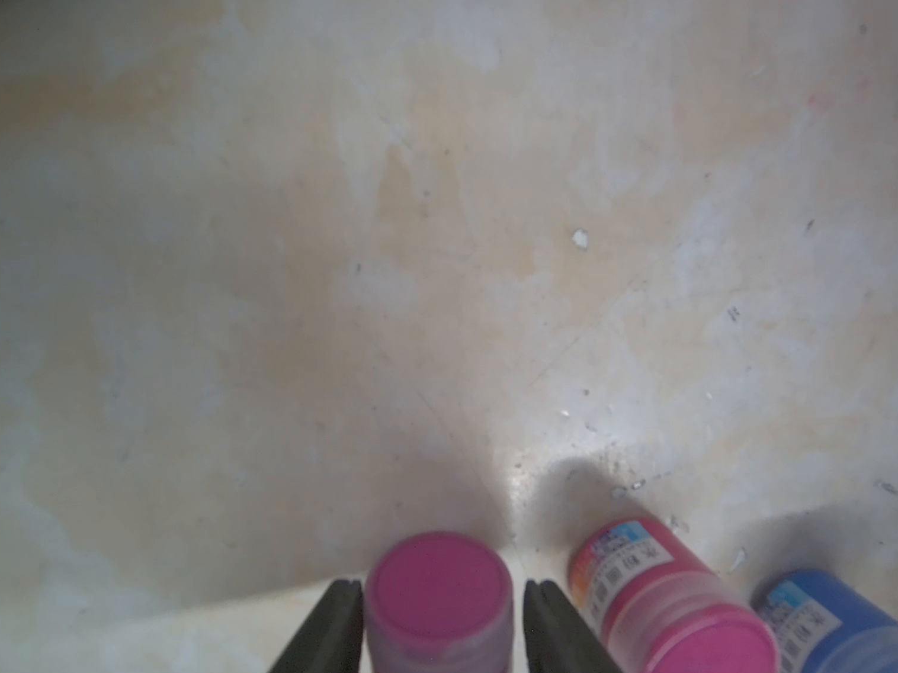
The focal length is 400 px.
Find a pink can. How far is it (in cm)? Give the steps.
Pixel: (437, 580)
Opposite edges: (365, 615), (513, 615)
Span in the image = 513 - 365 = 148 px
Actual span: about 3.1 cm
Distance = focal length * actual span / span in the image = 400 * 3.1 / 148 = 8.4 cm
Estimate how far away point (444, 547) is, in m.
0.098
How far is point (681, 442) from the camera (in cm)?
10.5
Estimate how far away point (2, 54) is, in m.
0.070
